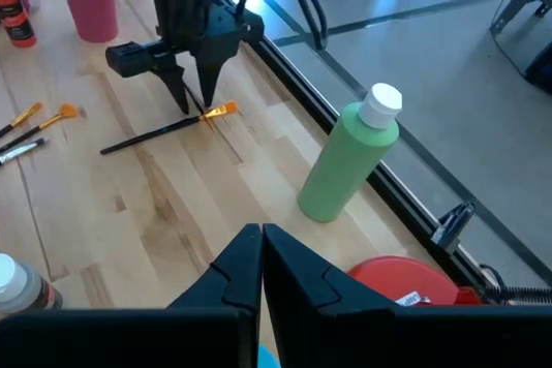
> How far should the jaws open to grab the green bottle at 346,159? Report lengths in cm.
About 5 centimeters across.
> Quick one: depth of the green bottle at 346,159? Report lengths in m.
I'd estimate 0.29 meters.
